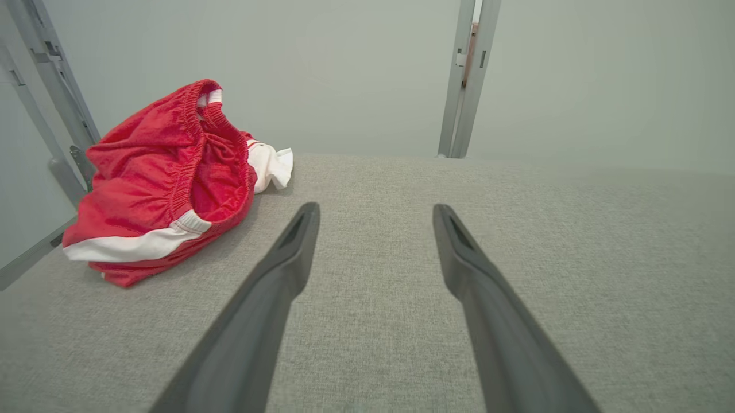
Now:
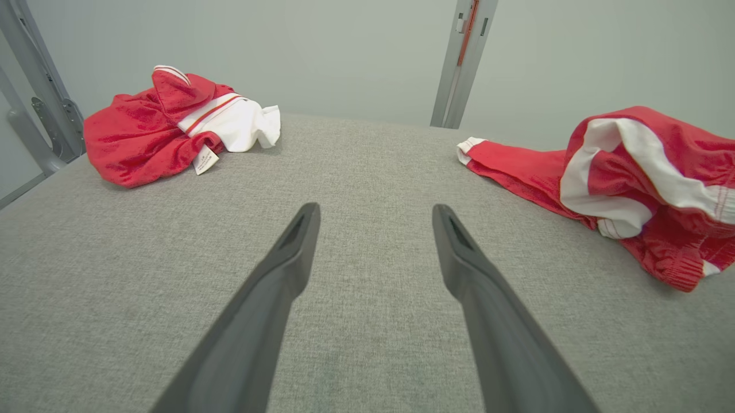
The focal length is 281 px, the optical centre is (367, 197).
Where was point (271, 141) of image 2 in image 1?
[282, 183]
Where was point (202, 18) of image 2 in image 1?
[222, 69]
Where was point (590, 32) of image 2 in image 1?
[588, 55]
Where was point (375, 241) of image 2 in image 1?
[379, 276]
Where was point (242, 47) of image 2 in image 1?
[259, 92]
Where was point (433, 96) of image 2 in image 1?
[439, 125]
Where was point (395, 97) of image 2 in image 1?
[402, 128]
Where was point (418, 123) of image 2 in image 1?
[423, 155]
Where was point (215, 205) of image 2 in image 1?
[234, 246]
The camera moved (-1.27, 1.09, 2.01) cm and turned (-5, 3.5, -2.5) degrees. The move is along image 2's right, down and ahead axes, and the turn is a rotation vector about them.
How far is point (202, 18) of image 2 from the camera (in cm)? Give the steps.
Match in image 1: (222, 69)
Lens distortion: small
Without the rotation = (222, 69) rotated by (5, -3.5, 2.5) degrees = (199, 26)
Parallax in y = 26 - 18 = 8 px, too small to triangulate
Depth: about 60.6 cm
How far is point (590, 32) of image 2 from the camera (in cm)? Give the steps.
Match in image 1: (588, 55)
Lens distortion: too large to triangulate
Depth: about 59.1 cm
